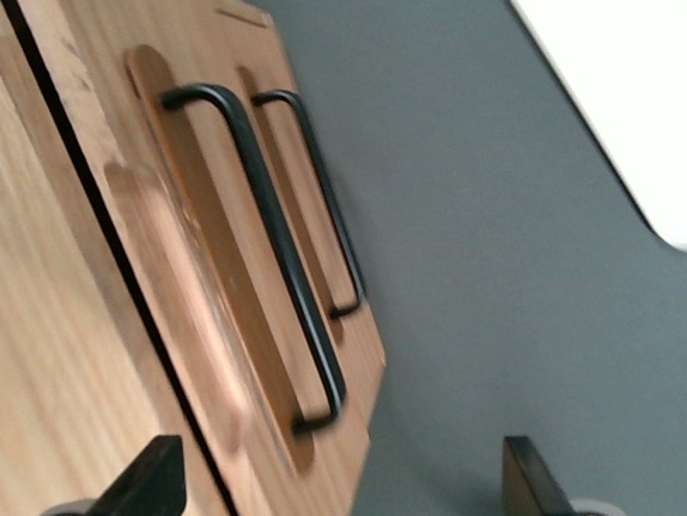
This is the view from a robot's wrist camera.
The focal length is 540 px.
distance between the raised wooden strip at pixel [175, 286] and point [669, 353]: 47cm.
